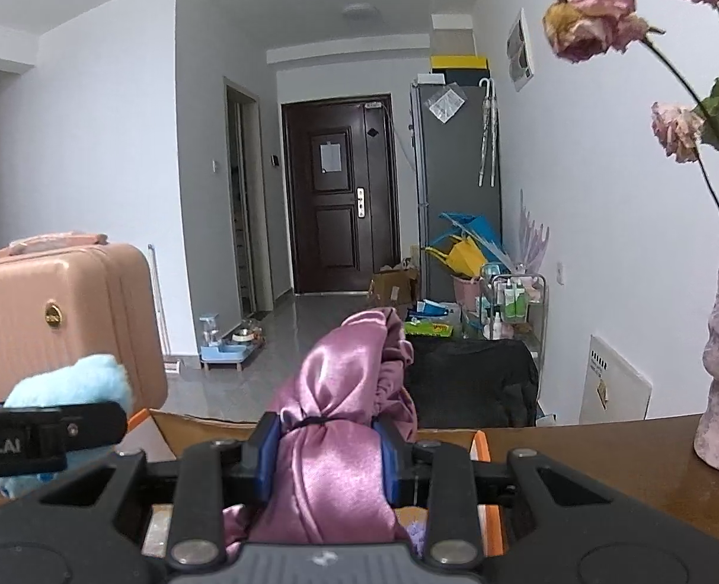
Tell me the distance from the camera to the point at <225, 315>. In meters, please. A rough figure will do. Answer in a sentence. Answer: The distance between the lens and the point at <225, 315> is 3.3 m.
Depth of the point at <149, 198> from the viewer, in meters? A rough figure will do. Answer in a sentence. Answer: The distance from the camera to the point at <149, 198> comes out to 2.6 m.
Which object lies further away from the lens, the purple satin cloth @ <334, 425> or the point at <54, 76>? Answer in a sentence. Answer: Looking at the purple satin cloth @ <334, 425> and the point at <54, 76>, the one further back is the point at <54, 76>.
Not the pixel distance, the real one: how far is the point at <443, 278> from the point at <57, 546>, in meters? A rough figure will do. Answer in a sentence. Answer: The segment joining the point at <443, 278> and the point at <57, 546> has a length of 2.9 m.
I'd like to know which is nearer the camera: the point at <126, 194> or the point at <57, 546>. Answer in a sentence. Answer: Comparing the point at <126, 194> with the point at <57, 546>, the nearer to the camera is the point at <57, 546>.
Could you check if the point at <443, 278> is closer to the camera than 6 m? (yes/no) Answer: Yes
